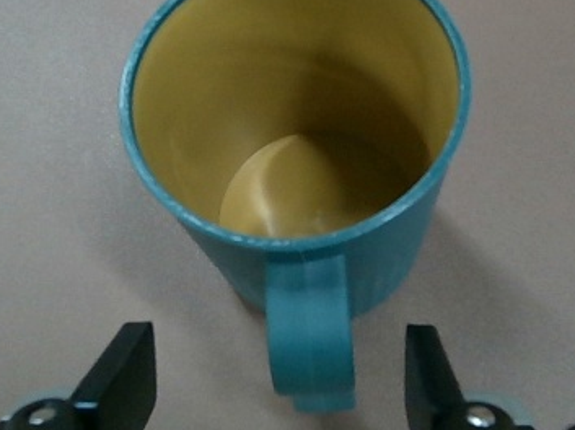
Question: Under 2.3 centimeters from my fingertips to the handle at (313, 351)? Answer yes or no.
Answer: no

